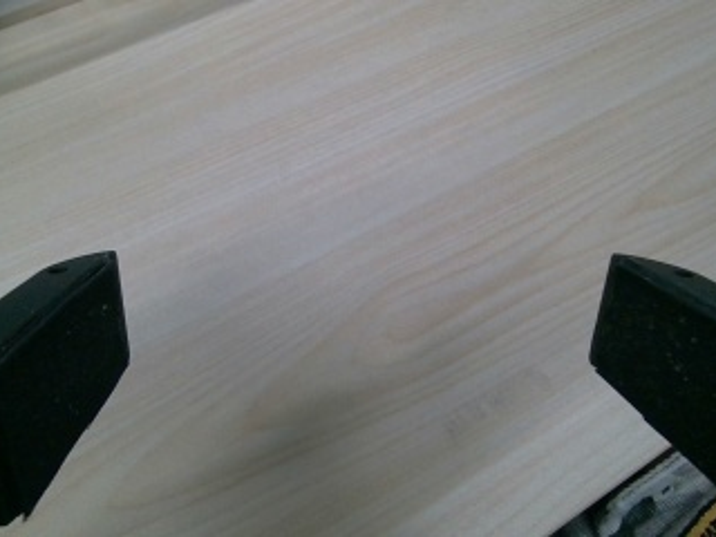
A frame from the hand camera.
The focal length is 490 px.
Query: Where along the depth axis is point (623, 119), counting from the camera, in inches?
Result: Around 7.8 in.
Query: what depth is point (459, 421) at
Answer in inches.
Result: Around 5.8 in.
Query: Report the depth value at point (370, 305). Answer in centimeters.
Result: Around 15.7 cm.
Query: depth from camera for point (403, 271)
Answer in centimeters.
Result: Around 16.3 cm.
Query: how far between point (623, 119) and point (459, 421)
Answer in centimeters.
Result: Around 13.8 cm.
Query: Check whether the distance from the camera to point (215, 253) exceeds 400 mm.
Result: No.
